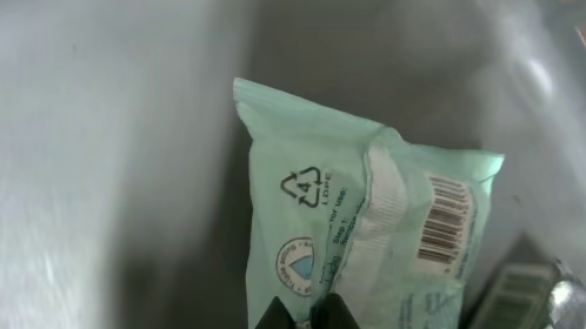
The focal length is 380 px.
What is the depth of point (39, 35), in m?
0.093
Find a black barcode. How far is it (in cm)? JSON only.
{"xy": [446, 223], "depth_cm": 10.6}
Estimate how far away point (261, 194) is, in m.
0.097
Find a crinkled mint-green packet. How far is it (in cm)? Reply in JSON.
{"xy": [371, 202], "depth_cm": 9.9}
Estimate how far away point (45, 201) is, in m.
0.093
